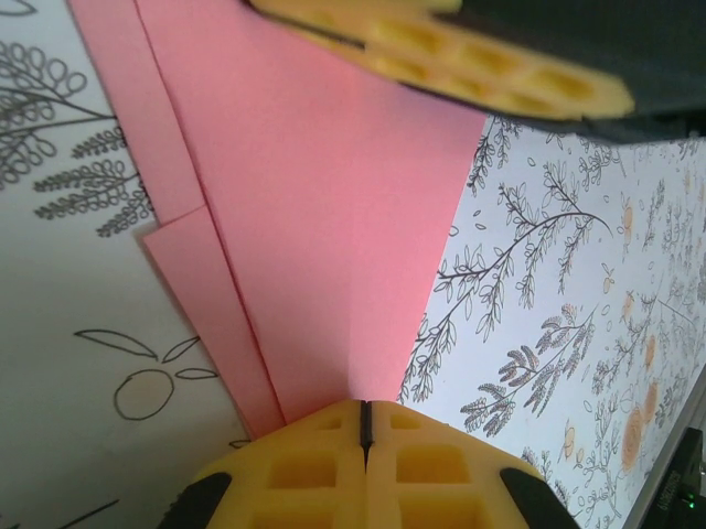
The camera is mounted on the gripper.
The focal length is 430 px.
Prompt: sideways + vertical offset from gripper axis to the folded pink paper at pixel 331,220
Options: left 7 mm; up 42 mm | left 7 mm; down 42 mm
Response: left 7 mm; up 42 mm

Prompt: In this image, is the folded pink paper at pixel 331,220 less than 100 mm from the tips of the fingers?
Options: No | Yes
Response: Yes

